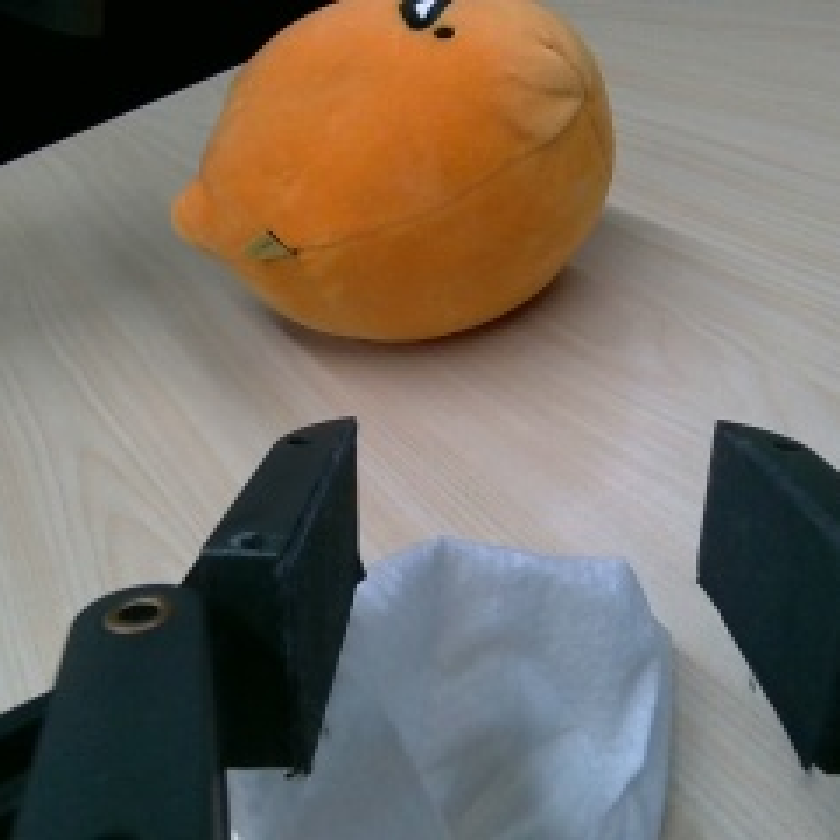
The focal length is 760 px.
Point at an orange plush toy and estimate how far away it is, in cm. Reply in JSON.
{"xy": [418, 159], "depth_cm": 21.8}
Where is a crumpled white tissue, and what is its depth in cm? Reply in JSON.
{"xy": [488, 684], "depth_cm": 14.2}
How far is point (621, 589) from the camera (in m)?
0.150
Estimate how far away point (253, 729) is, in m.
0.075
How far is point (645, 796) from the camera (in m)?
0.143
